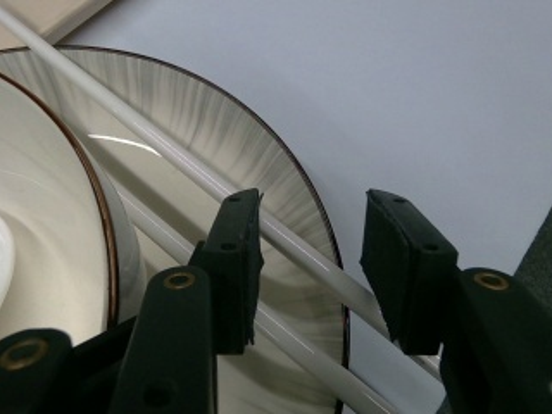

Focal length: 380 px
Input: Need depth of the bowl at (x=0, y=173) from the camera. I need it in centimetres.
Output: 10
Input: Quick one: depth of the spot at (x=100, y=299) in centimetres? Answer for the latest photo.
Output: 11
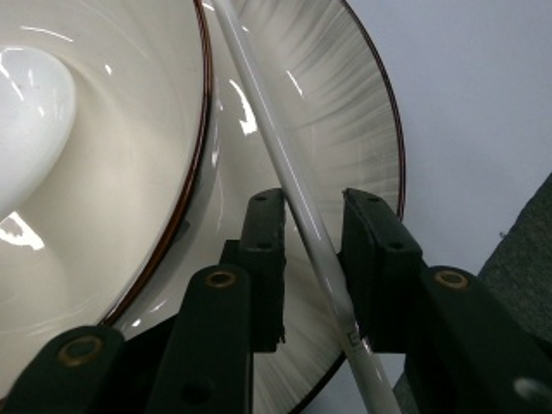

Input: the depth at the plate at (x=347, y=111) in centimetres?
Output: 12
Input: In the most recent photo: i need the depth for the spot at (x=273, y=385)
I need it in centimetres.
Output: 11
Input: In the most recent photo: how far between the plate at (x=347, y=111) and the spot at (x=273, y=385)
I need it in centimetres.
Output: 9
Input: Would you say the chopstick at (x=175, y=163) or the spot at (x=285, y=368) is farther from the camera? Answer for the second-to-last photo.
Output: chopstick at (x=175, y=163)
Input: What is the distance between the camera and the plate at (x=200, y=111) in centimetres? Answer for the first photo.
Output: 14
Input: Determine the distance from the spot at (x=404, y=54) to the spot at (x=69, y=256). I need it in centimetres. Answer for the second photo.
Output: 15
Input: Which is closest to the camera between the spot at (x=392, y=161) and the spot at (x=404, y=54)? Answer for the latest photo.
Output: spot at (x=392, y=161)
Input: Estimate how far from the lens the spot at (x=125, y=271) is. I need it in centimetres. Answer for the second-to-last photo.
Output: 7
